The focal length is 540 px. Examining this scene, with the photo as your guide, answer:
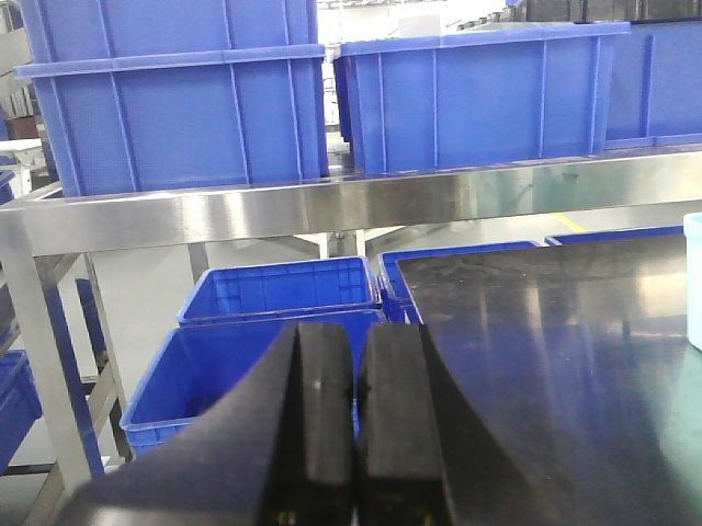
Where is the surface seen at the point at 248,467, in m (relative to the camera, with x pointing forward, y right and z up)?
(0.065, -0.011, -0.027)

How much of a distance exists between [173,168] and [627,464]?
553 mm

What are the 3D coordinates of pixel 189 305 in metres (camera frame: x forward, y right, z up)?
(1.188, -0.328, -0.147)

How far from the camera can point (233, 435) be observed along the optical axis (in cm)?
7.4

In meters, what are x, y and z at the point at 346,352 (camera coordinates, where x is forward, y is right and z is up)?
(0.111, 0.001, -0.023)

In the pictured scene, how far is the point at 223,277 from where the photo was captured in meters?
1.384

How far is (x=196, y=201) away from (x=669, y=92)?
68.5 cm

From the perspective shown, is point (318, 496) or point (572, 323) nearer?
point (318, 496)

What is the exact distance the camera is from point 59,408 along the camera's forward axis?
69.0 cm

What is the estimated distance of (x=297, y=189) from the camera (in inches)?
24.76

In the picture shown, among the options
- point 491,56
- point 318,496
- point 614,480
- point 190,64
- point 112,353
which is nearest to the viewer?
point 318,496

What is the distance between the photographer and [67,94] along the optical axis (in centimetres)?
63.0

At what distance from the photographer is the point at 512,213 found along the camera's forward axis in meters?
0.649

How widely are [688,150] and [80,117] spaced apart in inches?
28.24

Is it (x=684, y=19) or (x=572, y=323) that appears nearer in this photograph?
(x=572, y=323)

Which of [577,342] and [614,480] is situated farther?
[577,342]

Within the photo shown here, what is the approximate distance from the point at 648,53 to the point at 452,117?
326 millimetres

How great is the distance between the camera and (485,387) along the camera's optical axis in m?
0.393

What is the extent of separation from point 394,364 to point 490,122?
63.4cm

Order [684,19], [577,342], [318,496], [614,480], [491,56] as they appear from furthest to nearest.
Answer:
1. [684,19]
2. [491,56]
3. [577,342]
4. [614,480]
5. [318,496]

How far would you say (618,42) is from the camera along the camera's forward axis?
765 millimetres

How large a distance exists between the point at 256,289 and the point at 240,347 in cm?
31.1

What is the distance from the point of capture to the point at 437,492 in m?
0.070
